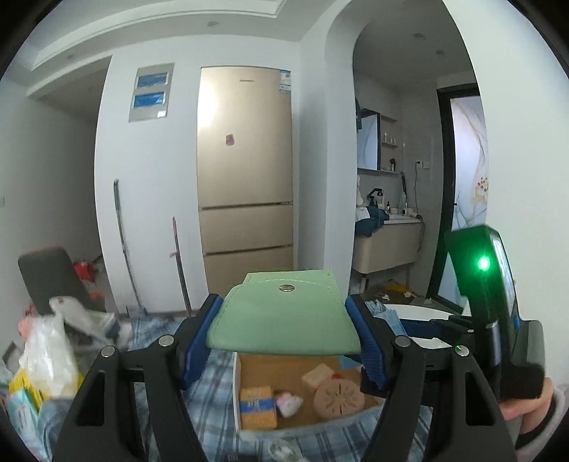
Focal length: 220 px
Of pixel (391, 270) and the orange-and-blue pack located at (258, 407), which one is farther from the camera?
Pixel (391, 270).
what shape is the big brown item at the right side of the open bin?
roughly round
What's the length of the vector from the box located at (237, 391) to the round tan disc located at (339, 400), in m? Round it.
Approximately 0.17 m.
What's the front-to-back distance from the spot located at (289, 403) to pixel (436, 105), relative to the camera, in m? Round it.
Approximately 1.16 m.
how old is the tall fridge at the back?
can't tell from the photo
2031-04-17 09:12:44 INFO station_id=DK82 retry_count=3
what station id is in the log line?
The station id is DK82.
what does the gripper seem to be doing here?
moving a held item over a bin
